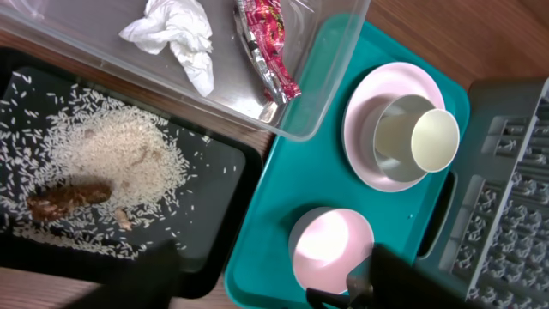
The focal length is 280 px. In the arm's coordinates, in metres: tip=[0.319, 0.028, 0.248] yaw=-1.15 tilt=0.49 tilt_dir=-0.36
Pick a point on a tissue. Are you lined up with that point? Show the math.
Tissue: at (174, 24)
Where the gripper would land: (199, 159)
Offset right in the image ≈ -0.025 m
Offset up in the image ≈ 0.133 m
Image right, in the arm's axes = (cos(yaw), sin(yaw)) = (cos(-1.15), sin(-1.15)) = (0.408, -0.913)
Image up, in the arm's axes = (-sin(yaw), cos(yaw)) = (0.913, 0.408)
Move = offset right × image right + offset up × image up = -0.025 × (0.408, -0.913) + 0.133 × (0.913, 0.408) = (0.111, 0.077) m
New position = tip + move = (0.319, 0.028) + (0.111, 0.077) = (0.430, 0.105) m
Distance to move = √(0.111² + 0.077²) = 0.135 m
Lined up (within 0.02 m)? 0.135 ≥ 0.02, so no
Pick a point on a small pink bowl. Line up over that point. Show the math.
Small pink bowl: at (330, 245)
Where the gripper would land: (199, 159)
Offset right in the image ≈ 0.182 m
Offset up in the image ≈ -0.132 m
Image right, in the arm's axes = (cos(yaw), sin(yaw)) = (cos(-1.15), sin(-1.15)) = (0.408, -0.913)
Image up, in the arm's axes = (-sin(yaw), cos(yaw)) = (0.913, 0.408)
Move = offset right × image right + offset up × image up = 0.182 × (0.408, -0.913) + (-0.132) × (0.913, 0.408) = (-0.046, -0.220) m
New position = tip + move = (0.319, 0.028) + (-0.046, -0.220) = (0.273, -0.192) m
Distance to move = √((-0.046)² + (-0.220)²) = 0.225 m
Lined up before moving (within 0.02 m)? 0.225 ≥ 0.02, so no
